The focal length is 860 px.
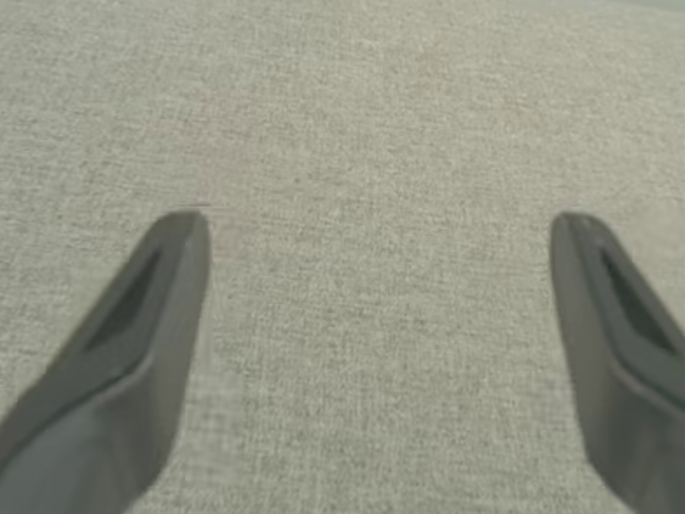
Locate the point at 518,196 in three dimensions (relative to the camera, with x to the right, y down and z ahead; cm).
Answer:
(5.6, -2.0, 27.1)

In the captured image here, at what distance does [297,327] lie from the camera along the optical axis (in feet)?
0.720

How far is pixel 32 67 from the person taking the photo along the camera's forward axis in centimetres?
28.8

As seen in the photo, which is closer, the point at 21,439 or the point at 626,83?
the point at 21,439

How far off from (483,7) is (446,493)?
10.36 inches

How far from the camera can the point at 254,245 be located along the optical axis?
9.35 inches

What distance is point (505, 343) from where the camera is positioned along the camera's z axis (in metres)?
0.225

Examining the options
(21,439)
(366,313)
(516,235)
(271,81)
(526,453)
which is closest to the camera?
(21,439)

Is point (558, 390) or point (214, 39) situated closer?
point (558, 390)

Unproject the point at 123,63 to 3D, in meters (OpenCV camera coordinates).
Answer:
(-0.078, -0.069, 0.297)

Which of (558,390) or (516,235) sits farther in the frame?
(516,235)

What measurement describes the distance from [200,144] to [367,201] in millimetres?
57

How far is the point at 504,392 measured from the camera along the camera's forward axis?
0.214 metres

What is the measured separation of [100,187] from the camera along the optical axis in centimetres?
24.6

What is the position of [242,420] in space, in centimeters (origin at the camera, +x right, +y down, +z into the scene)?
(-2.3, 3.7, 19.9)

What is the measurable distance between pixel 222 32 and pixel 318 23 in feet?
0.141

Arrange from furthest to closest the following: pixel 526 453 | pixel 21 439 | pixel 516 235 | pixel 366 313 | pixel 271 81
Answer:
pixel 271 81
pixel 516 235
pixel 366 313
pixel 526 453
pixel 21 439

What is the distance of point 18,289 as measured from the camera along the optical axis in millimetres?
216

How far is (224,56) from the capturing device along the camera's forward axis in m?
0.311

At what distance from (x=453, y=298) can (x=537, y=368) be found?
29 millimetres

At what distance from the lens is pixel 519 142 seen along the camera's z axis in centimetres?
29.5

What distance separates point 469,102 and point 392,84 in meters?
0.029
